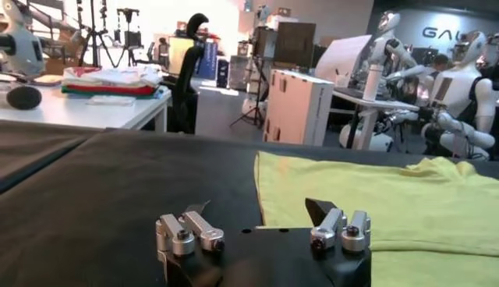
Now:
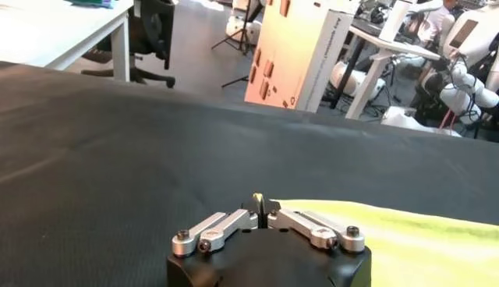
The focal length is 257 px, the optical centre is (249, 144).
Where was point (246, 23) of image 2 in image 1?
[258, 103]
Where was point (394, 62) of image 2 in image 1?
[391, 118]
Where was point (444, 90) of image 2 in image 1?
[442, 138]
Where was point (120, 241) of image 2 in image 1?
[178, 189]
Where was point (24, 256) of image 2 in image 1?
[140, 191]
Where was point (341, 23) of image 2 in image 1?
[324, 91]
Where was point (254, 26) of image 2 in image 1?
[266, 104]
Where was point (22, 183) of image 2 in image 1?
[132, 171]
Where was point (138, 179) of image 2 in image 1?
[184, 170]
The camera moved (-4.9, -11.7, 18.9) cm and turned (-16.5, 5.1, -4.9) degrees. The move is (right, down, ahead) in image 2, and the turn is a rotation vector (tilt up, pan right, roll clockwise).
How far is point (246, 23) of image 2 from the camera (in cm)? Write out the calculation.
Same point in image 1: (258, 103)
Lens distortion: small
Without the rotation = (258, 103) rotated by (16.5, -5.1, 4.9) degrees = (242, 21)
Disparity in x = 242 - 246 = -4 px, too small to triangulate
Depth: about 326.1 cm
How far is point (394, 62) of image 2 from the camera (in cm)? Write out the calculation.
Same point in image 1: (391, 118)
Lens distortion: small
Without the rotation = (391, 118) rotated by (16.5, -5.1, 4.9) degrees = (375, 54)
Disparity in x = 375 - 394 = -19 px
Pixels from centre = 375 - 249 = 126 px
Depth = (focal length * move right - pixels from centre * move ahead) / disparity = (257 * (-4.9) - 126 * 18.9) / (-19) = (-1259.3 - 2381.4) / (-19) = -3640.7 / (-19) = 191.6 cm
